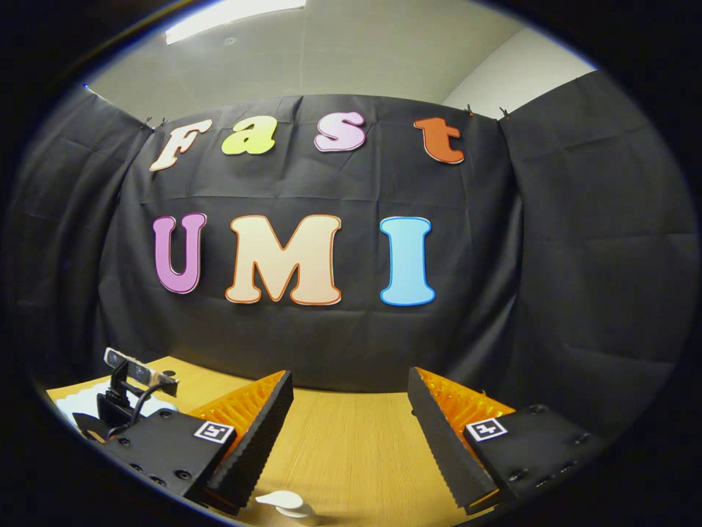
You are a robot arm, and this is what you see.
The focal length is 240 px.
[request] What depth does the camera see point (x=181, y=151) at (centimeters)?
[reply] about 73.9 cm
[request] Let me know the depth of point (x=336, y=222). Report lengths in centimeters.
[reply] about 75.3 cm
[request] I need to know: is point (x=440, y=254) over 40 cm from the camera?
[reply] yes
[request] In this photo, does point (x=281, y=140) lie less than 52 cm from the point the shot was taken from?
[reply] no
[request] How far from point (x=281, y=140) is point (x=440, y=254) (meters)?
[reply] about 0.789 m
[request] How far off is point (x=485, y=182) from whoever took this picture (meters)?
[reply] about 0.795 m
